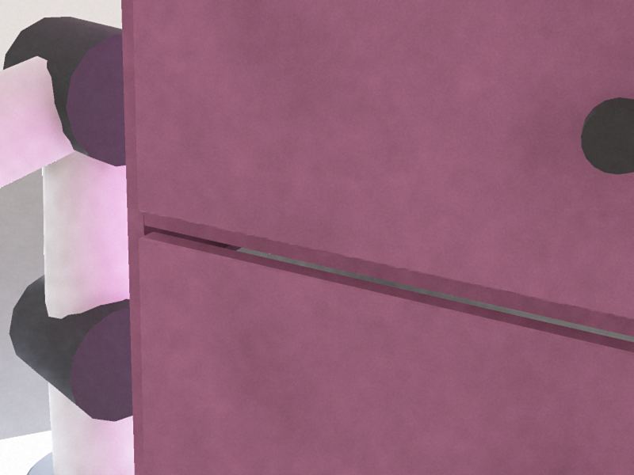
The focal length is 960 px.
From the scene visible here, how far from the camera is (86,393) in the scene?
2.334ft

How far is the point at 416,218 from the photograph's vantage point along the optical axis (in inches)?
16.23

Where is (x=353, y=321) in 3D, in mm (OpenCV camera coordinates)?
(17, 39, 442)

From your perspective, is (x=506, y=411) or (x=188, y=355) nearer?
(x=506, y=411)

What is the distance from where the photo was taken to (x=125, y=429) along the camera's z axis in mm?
765

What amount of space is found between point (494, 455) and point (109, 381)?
0.378 meters

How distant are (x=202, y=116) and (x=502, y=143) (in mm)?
145

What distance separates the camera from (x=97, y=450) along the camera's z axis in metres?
0.757

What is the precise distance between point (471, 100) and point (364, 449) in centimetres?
17.8

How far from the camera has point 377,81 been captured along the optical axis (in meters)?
0.403

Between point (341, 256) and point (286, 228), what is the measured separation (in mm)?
29

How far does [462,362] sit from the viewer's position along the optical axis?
421 millimetres

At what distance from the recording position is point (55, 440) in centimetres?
77.0

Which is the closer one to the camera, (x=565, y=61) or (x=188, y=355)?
(x=565, y=61)

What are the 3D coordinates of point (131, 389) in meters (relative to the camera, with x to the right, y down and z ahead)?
(-0.143, 0.118, 0.738)

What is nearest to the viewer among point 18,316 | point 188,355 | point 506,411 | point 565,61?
point 565,61

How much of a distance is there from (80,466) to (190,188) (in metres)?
0.383

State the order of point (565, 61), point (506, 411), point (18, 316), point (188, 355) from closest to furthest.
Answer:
point (565, 61) < point (506, 411) < point (188, 355) < point (18, 316)

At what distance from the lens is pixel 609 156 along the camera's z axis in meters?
0.338

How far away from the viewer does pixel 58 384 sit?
0.722m

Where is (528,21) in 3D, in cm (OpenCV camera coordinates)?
(8.1, -8.3, 36.6)

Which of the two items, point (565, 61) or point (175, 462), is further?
point (175, 462)

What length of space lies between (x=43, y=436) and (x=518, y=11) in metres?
0.707
